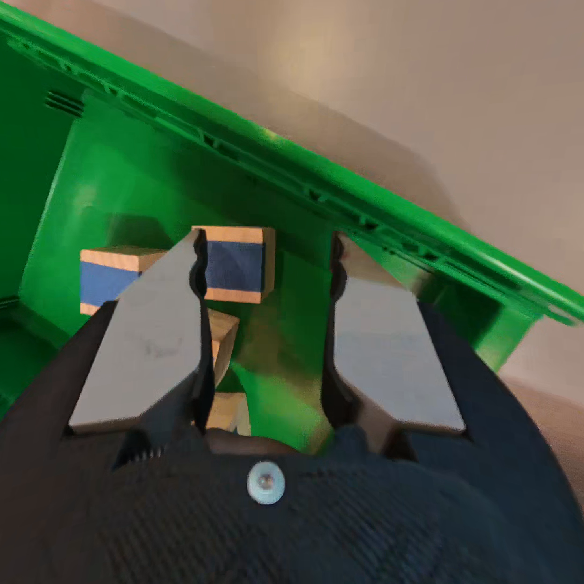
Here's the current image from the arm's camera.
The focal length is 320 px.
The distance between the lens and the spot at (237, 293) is 6.5 inches.
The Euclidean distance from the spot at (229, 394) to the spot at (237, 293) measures 3.5 inches.
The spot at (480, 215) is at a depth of 7.0 inches.
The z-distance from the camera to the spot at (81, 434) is 2.4 inches.
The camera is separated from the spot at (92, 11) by 7.1 inches.
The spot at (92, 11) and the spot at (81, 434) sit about 10.2 inches from each other.
